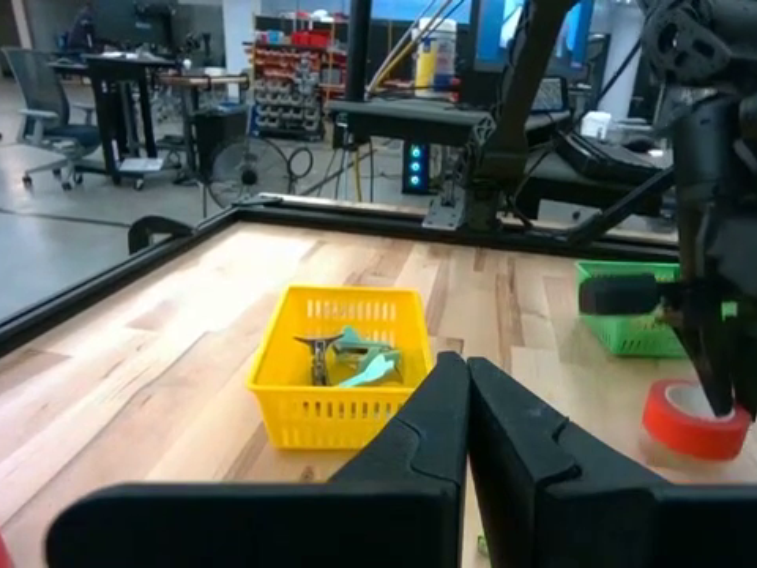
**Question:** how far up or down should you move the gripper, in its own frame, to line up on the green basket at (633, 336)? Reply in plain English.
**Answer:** It's 6.0in down.

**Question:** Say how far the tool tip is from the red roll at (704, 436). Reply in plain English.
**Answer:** The gap is 12.2in.

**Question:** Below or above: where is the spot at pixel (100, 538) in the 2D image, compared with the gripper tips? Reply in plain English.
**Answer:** The spot at pixel (100, 538) appears below the gripper tips in the 2D image.

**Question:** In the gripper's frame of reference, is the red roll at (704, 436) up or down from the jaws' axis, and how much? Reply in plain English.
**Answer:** It's 6.2in down in the gripper's frame.

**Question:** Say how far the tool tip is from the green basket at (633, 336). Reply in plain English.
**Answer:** The gap is 16.6in.

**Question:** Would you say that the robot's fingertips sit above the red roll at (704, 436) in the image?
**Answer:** Yes.

